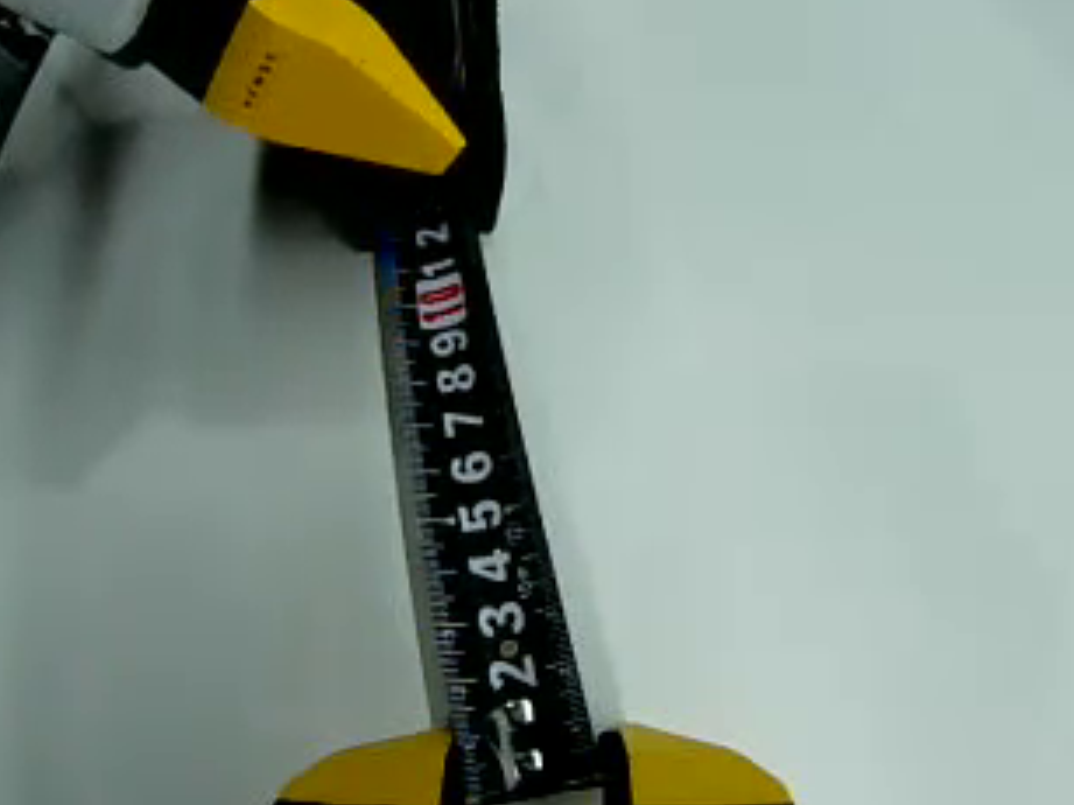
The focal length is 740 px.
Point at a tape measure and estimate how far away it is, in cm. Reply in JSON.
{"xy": [484, 586], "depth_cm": 11.7}
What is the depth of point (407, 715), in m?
0.131
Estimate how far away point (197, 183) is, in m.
0.201
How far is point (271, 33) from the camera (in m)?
0.122
